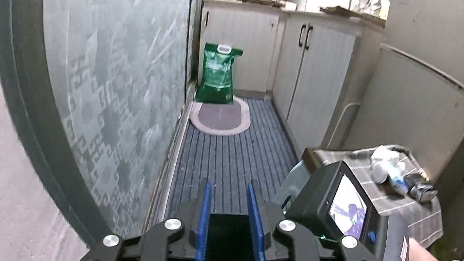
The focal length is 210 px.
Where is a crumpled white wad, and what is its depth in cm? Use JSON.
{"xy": [385, 155], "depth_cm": 33.9}
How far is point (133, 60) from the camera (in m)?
0.36
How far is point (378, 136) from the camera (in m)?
0.53
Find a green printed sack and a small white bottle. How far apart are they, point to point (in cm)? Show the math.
Green printed sack: at (218, 74), depth: about 139.1 cm
Small white bottle: at (397, 179), depth: about 26.9 cm
Offset in the image plane: about 60.3 cm
Depth offset = 139.1 - 26.9 = 112.2 cm
Total distance = sqrt(offset in the image plane^2 + depth offset^2) = sqrt(60.3^2 + 112.2^2) = 127.4 cm
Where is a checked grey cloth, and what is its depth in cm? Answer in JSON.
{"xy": [400, 206], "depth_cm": 23.9}
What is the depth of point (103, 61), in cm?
25.3
